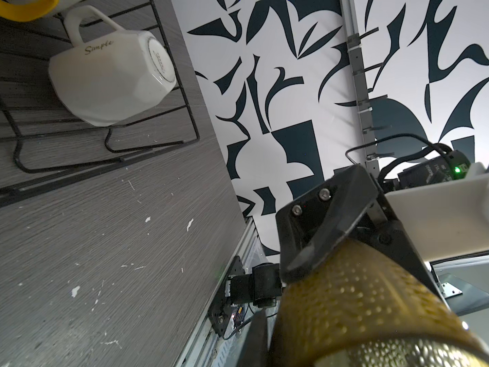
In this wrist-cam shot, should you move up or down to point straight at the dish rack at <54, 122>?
Camera frame says up.
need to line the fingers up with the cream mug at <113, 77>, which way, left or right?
Hmm, left.
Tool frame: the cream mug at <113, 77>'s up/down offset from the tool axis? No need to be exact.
Nudge it 84 mm up.
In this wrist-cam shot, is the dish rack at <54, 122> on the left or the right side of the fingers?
I'm going with left.
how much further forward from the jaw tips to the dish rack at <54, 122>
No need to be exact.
Something like 216 mm.
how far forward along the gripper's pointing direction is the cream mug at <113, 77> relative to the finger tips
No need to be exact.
209 mm ahead.
